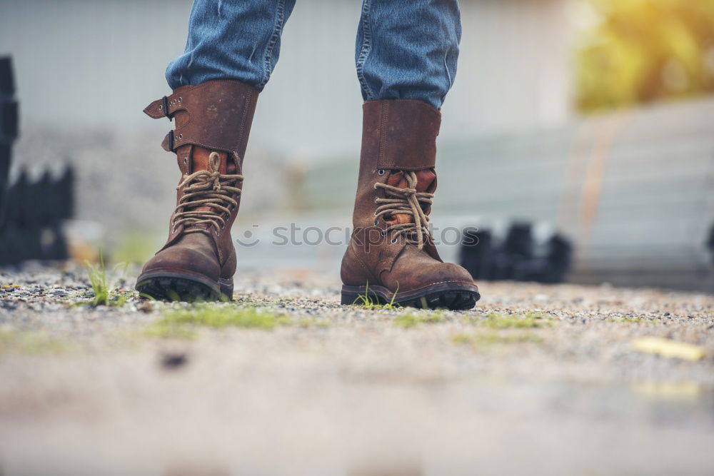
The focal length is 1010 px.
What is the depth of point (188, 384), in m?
1.068
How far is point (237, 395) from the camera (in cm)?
105.5
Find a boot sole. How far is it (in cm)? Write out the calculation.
Location: (418, 297)
Endpoints: (343, 295), (480, 297)
Size in the image = √((480 - 343)² + (297 - 295)²) = 137 px
True size ≈ 20.4 cm
Distance = focal length × true size / size in the image = 1010 × 20.4 / 137 = 150.4 cm
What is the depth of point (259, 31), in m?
1.512
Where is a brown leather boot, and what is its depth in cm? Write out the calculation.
Location: (203, 191)
Endpoints: (188, 298), (215, 82)
Size in the image = √((215 - 188)² + (298 - 82)²) = 218 px
True size ≈ 32.9 cm
Distance = focal length × true size / size in the image = 1010 × 32.9 / 218 = 152.4 cm
